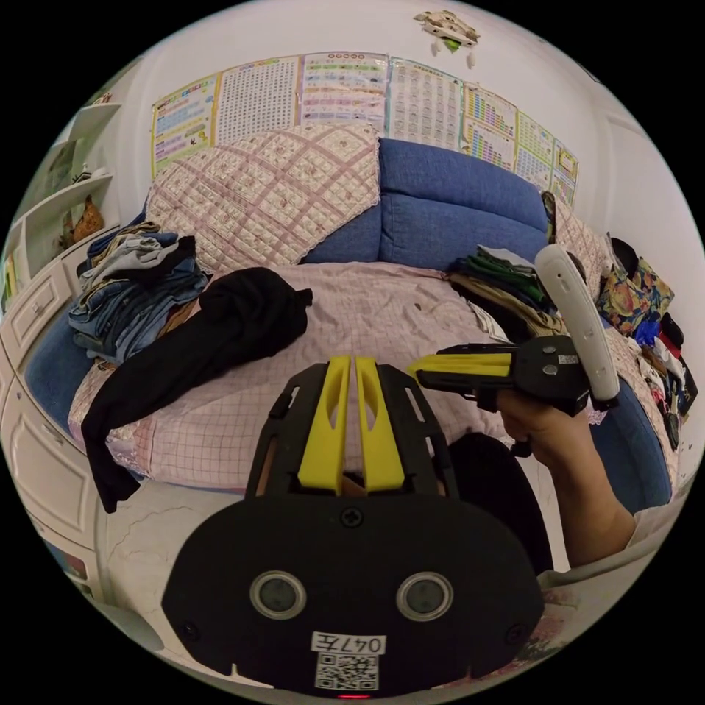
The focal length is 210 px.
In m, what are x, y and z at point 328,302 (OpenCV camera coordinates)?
(-0.071, -0.150, 0.607)

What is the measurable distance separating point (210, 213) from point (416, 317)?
87.5cm

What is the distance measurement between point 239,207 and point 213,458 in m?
0.818

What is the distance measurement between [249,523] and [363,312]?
563 mm

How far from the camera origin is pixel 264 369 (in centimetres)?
42.2

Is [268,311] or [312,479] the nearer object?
[312,479]

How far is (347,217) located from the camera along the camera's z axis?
2.252ft

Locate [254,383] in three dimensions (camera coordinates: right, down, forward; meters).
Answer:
(-0.198, 0.062, 0.391)

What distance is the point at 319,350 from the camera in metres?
0.464

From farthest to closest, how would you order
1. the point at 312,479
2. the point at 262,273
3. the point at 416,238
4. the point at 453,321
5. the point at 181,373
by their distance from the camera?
1. the point at 416,238
2. the point at 453,321
3. the point at 262,273
4. the point at 181,373
5. the point at 312,479

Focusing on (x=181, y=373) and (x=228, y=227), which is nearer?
(x=181, y=373)

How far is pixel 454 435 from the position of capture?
1.076 feet

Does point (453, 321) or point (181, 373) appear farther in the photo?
point (453, 321)

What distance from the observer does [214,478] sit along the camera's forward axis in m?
0.257

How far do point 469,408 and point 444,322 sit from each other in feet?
0.962

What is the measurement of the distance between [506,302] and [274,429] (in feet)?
2.362

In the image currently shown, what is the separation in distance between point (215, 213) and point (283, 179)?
0.298 m

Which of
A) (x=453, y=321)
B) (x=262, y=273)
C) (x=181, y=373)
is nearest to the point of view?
(x=181, y=373)

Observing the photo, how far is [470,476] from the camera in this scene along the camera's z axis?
25.9 cm

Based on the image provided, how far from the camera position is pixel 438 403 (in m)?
0.365

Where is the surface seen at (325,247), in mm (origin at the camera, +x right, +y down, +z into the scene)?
(-103, -400, 733)

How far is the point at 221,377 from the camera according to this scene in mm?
396

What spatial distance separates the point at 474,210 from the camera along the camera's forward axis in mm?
738
